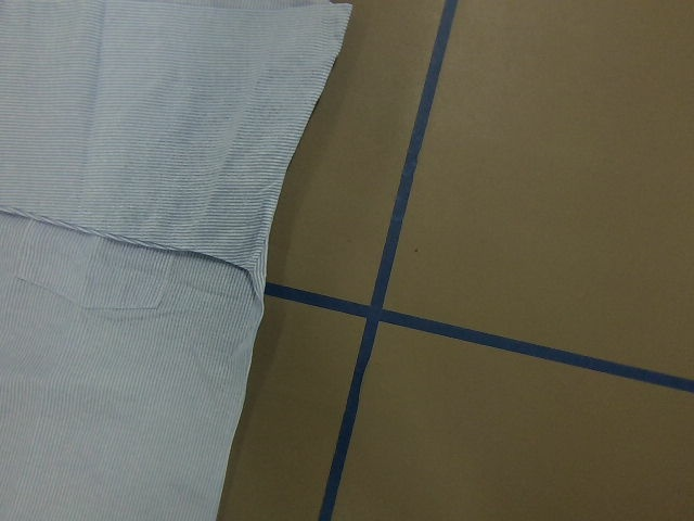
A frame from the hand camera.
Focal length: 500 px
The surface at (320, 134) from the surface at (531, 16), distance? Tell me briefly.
They're about 20.0cm apart.

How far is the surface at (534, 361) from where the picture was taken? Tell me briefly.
Roughly 40.5cm from the viewpoint.

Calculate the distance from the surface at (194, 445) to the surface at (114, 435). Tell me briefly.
Roughly 6.3cm.

